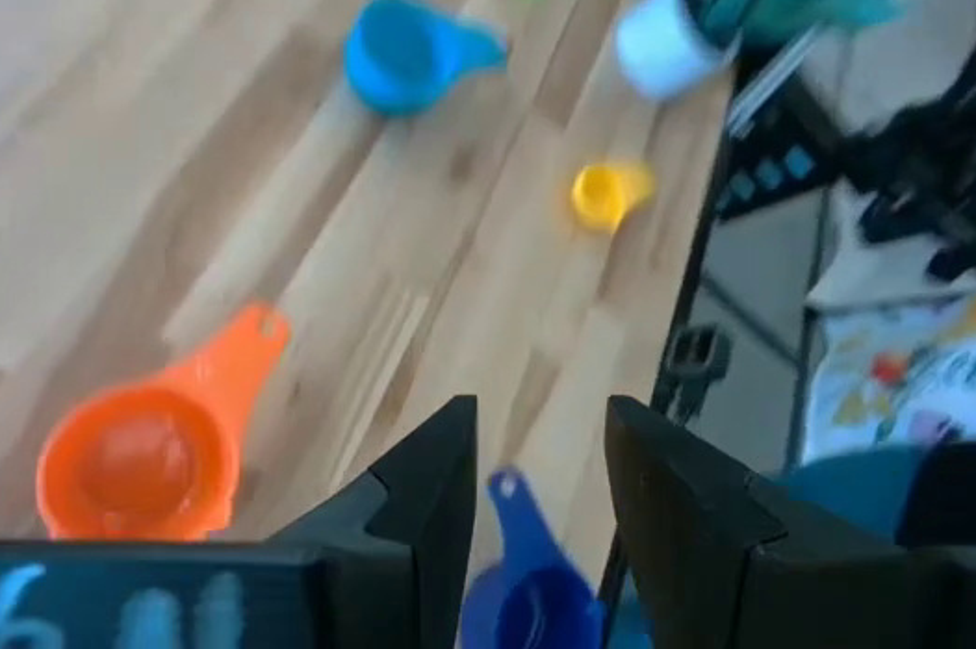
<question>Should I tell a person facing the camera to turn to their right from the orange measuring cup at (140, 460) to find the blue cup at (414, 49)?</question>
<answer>No</answer>
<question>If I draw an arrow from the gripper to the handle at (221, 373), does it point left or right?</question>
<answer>Left</answer>
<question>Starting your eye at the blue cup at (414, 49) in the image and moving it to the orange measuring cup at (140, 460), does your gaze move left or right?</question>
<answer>Left</answer>
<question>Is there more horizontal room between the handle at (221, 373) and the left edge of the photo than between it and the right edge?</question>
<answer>No</answer>
